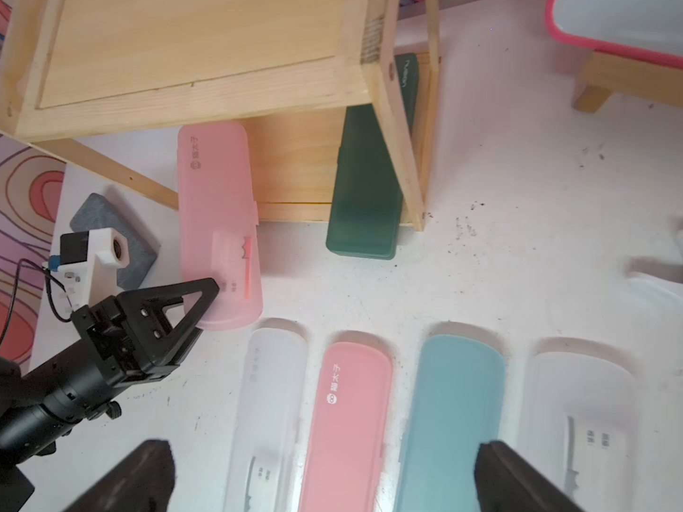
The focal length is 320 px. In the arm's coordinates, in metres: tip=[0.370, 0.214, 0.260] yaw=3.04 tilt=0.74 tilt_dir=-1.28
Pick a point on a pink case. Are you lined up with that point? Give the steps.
Pink case: at (342, 469)
Where the gripper would land if lowered straight down: (412, 382)
Offset right in the picture ~ -0.073 m
Offset up in the picture ~ -0.082 m
Picture right, in the arm's axes = (cos(yaw), sin(yaw)) = (cos(3.04), sin(3.04)) = (-0.995, 0.101)
Picture up, in the arm's axes = (-sin(yaw), cos(yaw)) = (-0.101, -0.995)
Move = offset right * picture right + offset up * picture up = -0.073 * (-0.995, 0.101) + (-0.082) * (-0.101, -0.995) = (0.081, 0.074) m
New position = tip + move = (0.370, 0.214) + (0.081, 0.074) = (0.451, 0.288) m
Distance to move = sqrt(0.081**2 + 0.074**2) = 0.110 m
Lined up (within 0.02 m)? 0.110 >= 0.02, so no
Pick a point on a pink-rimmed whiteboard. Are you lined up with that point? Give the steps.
Pink-rimmed whiteboard: at (670, 27)
Where the gripper would land if lowered straight down: (412, 382)
Offset right in the picture ~ 0.202 m
Offset up in the picture ~ 0.244 m
Picture right, in the arm's axes = (cos(yaw), sin(yaw)) = (cos(3.04), sin(3.04)) = (-0.995, 0.101)
Picture up, in the arm's axes = (-sin(yaw), cos(yaw)) = (-0.101, -0.995)
Move = offset right * picture right + offset up * picture up = 0.202 * (-0.995, 0.101) + 0.244 * (-0.101, -0.995) = (-0.226, -0.222) m
New position = tip + move = (0.370, 0.214) + (-0.226, -0.222) = (0.144, -0.008) m
Distance to move = sqrt((-0.226)**2 + (-0.222)**2) = 0.317 m
Lined up (within 0.02 m)? 0.317 >= 0.02, so no
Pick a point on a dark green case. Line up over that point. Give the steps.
Dark green case: at (367, 198)
Where the gripper would land if lowered straight down: (412, 382)
Offset right in the picture ~ -0.030 m
Offset up in the picture ~ 0.168 m
Picture right, in the arm's axes = (cos(yaw), sin(yaw)) = (cos(3.04), sin(3.04)) = (-0.995, 0.101)
Picture up, in the arm's axes = (-sin(yaw), cos(yaw)) = (-0.101, -0.995)
Move = offset right * picture right + offset up * picture up = -0.030 * (-0.995, 0.101) + 0.168 * (-0.101, -0.995) = (0.013, -0.170) m
New position = tip + move = (0.370, 0.214) + (0.013, -0.170) = (0.383, 0.044) m
Distance to move = sqrt(0.013**2 + (-0.170)**2) = 0.170 m
Already lined up (within 0.02 m)? 0.170 >= 0.02, so no
